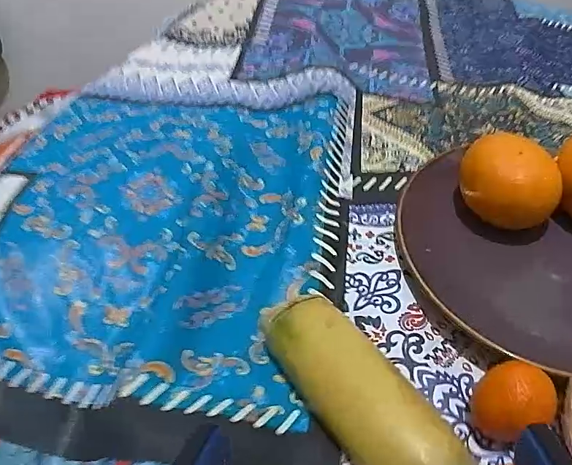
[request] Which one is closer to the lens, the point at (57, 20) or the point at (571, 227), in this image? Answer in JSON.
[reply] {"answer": "point at (571, 227)"}
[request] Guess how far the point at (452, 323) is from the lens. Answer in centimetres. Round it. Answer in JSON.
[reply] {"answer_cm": 19}
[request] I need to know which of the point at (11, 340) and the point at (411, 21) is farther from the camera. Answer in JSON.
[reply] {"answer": "point at (411, 21)"}
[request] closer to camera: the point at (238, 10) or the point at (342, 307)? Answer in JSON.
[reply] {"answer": "point at (342, 307)"}
